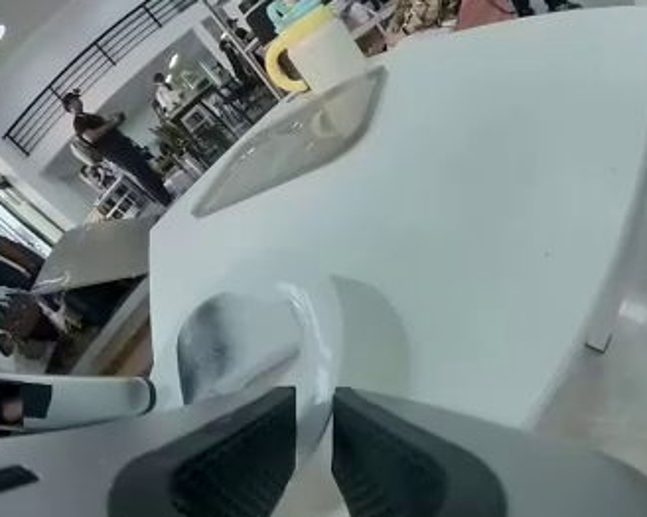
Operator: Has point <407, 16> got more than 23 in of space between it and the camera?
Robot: yes
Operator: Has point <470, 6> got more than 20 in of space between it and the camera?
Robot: yes
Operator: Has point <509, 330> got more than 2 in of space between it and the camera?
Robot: yes
